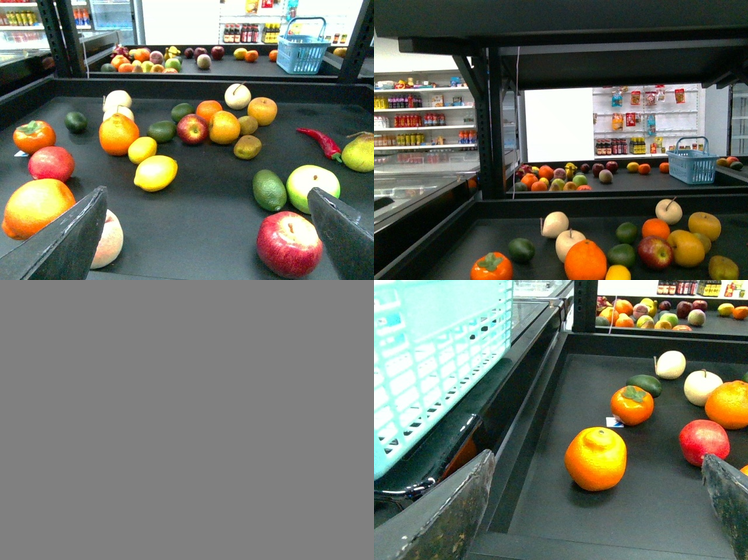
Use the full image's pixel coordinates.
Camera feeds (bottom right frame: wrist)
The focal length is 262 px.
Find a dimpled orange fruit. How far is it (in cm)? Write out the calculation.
Position in the image: (595, 458)
Edge pixels: (595, 426), (595, 491)
Size in pixels = 491 - 426 = 65 px
Physical size ≈ 9.6 cm
Distance from the camera = focal length × physical size / size in pixels = 262 × 9.6 / 65 = 38.7 cm
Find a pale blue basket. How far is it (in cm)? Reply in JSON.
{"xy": [431, 344], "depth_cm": 23.5}
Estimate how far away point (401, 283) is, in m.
0.185
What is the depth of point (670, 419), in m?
0.608
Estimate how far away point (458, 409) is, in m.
0.297
